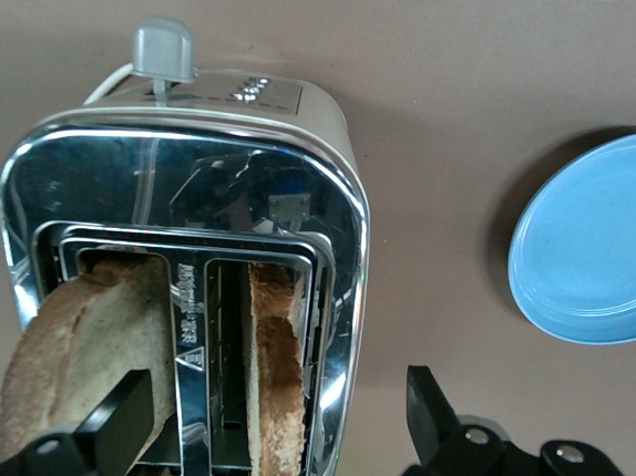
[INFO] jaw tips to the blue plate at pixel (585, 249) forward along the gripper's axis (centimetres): 20.9
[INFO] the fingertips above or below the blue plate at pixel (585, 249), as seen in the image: below
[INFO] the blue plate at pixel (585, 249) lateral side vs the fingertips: right
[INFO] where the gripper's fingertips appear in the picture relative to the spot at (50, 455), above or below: above
